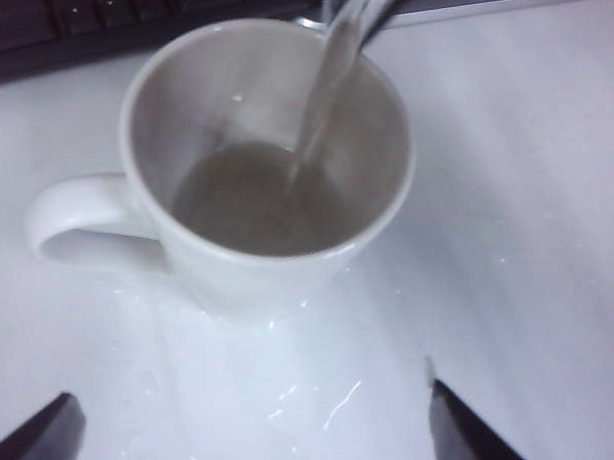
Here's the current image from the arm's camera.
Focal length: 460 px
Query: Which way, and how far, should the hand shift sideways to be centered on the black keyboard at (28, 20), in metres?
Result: left: 0.139
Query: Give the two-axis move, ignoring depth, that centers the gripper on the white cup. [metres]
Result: left: 0.015 / up: 0.041
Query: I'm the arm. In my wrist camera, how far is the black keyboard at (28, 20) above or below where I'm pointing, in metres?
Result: up: 0.050
